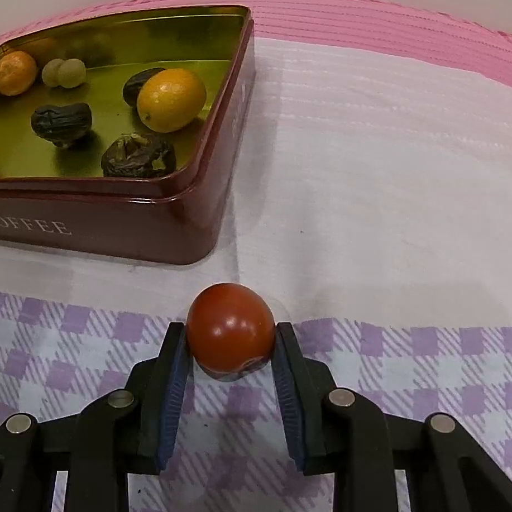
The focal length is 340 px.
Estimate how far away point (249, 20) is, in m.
0.180
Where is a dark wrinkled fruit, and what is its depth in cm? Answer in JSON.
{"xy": [133, 157], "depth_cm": 15.6}
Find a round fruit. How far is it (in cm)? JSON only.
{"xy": [229, 328], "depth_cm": 10.8}
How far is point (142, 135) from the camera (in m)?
0.160
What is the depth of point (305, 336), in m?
0.126
